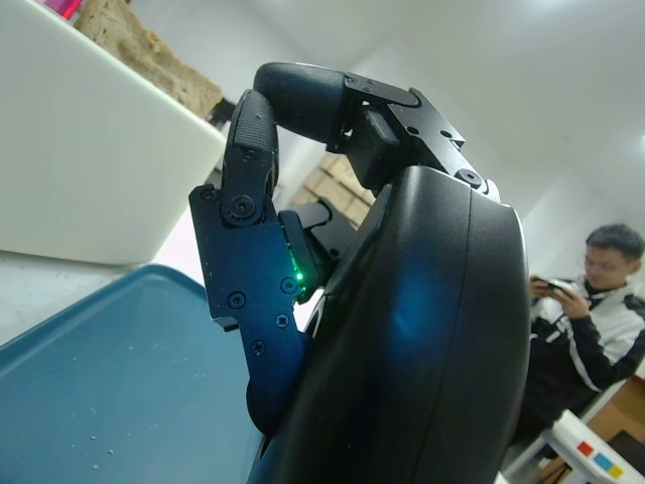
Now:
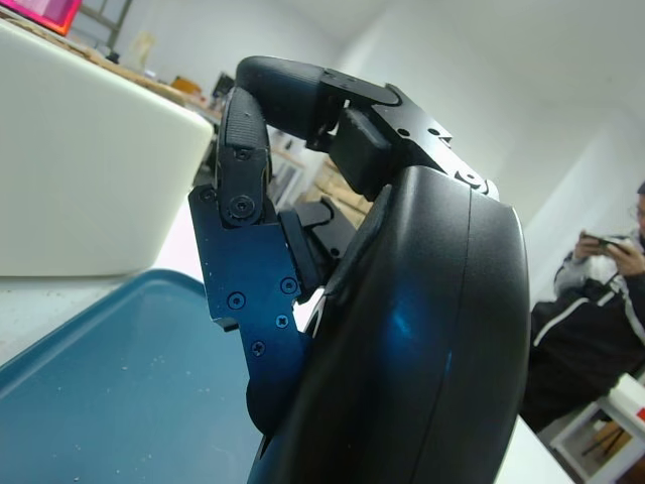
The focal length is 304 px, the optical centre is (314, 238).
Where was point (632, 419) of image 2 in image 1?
[573, 452]
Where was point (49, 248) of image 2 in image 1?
[67, 232]
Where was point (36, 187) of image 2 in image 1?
[71, 174]
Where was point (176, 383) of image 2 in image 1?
[176, 367]
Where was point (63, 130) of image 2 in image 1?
[106, 128]
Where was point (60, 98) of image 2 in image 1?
[111, 100]
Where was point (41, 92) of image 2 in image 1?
[96, 93]
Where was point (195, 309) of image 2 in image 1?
[190, 304]
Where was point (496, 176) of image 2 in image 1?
hidden
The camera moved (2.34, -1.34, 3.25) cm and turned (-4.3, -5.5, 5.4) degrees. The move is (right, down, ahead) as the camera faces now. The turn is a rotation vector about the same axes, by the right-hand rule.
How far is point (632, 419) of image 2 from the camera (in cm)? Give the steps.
Match in image 1: (573, 452)
Lens distortion: too large to triangulate
Estimated depth ≈ 95.6 cm
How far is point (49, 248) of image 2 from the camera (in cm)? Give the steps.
Match in image 1: (67, 232)
Lens distortion: small
Corrected for the turn = (67, 232) rotated by (4.3, 5.5, -5.4) degrees = (111, 231)
Shift in x = 111 - 49 = 62 px
Pixels from centre = 111 - 314 = -203 px
Depth = (focal length · move right - pixels from centre · move ahead) / shift = (304 · 2.34 - (-203) · 3.25) / 62 = (711.36 - (-659.75)) / 62 = 1371.11 / 62 = 22.1 cm
